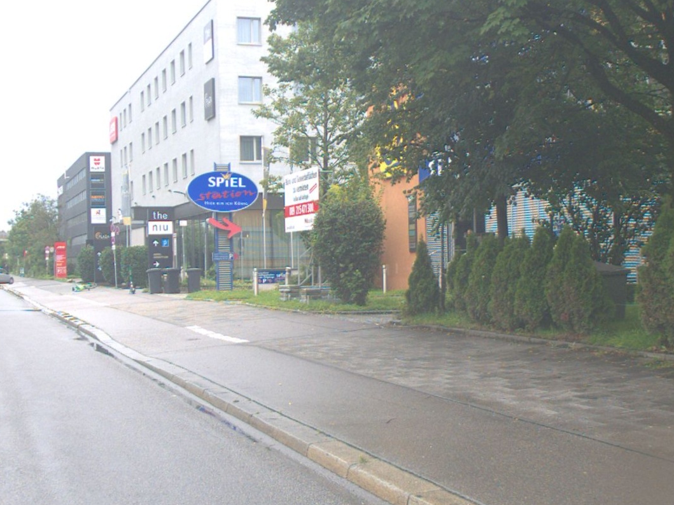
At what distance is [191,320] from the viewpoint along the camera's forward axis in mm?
25258

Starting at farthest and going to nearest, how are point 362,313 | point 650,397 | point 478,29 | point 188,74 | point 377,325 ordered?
point 188,74 → point 362,313 → point 377,325 → point 478,29 → point 650,397

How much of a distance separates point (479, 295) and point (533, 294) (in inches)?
64.6

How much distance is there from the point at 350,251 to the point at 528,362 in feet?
40.0

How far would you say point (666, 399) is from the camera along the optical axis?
946cm

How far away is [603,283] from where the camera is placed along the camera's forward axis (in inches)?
531

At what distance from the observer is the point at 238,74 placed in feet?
185

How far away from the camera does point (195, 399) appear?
1224 cm

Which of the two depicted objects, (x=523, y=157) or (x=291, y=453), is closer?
(x=291, y=453)

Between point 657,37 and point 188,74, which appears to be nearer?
point 657,37

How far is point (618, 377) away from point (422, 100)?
11078mm

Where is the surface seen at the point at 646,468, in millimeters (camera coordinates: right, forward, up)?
(2057, 6864, -1369)

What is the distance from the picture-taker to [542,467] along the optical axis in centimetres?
690

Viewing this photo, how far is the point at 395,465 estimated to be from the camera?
7.20 meters

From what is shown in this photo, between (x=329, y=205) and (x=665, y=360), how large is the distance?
46.8 ft

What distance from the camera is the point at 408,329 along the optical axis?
17702mm

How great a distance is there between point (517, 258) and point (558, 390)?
16.5 feet

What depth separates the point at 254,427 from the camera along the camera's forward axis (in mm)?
9888

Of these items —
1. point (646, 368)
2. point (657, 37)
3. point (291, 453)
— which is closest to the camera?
point (291, 453)

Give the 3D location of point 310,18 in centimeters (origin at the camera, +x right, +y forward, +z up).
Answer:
(-39, 1555, 337)

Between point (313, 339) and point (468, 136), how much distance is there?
4250 millimetres

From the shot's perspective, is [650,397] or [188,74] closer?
[650,397]

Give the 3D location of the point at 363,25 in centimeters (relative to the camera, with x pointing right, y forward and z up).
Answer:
(31, 1218, 257)
